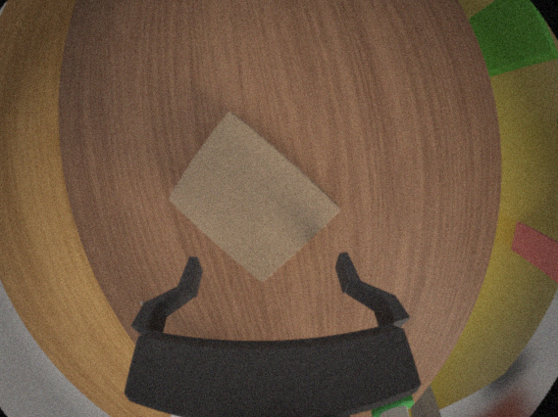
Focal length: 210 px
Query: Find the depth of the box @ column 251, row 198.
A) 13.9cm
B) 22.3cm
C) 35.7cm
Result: A
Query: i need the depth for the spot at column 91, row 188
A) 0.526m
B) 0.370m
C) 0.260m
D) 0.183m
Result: D
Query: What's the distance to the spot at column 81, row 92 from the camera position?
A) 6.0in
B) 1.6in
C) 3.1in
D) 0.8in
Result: A
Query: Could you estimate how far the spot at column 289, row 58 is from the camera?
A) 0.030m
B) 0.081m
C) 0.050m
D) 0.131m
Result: D
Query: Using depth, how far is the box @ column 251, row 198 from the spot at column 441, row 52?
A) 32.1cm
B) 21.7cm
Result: B
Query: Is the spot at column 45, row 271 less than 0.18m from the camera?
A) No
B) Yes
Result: A
